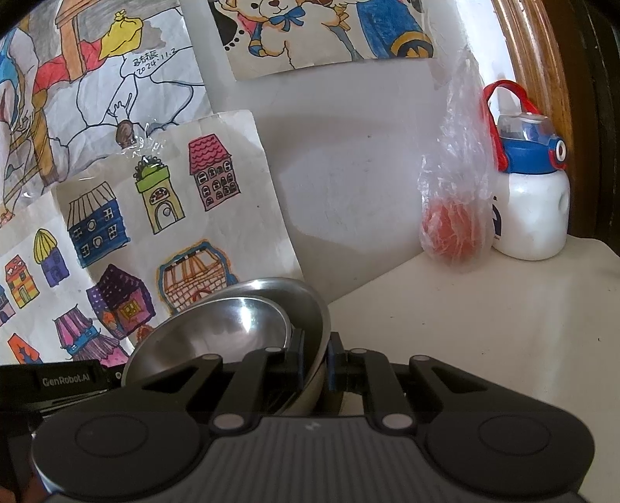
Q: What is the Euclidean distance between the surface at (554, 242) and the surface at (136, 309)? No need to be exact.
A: Close to 45 centimetres.
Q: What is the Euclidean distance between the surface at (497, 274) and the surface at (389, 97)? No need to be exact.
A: Close to 23 centimetres.
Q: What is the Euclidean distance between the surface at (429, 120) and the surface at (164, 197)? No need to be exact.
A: Close to 31 centimetres.
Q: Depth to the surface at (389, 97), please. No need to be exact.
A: Somewhere near 27 centimetres.
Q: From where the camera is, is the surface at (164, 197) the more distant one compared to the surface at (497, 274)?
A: No
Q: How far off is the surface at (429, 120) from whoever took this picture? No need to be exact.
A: The surface at (429, 120) sits about 30 centimetres away.
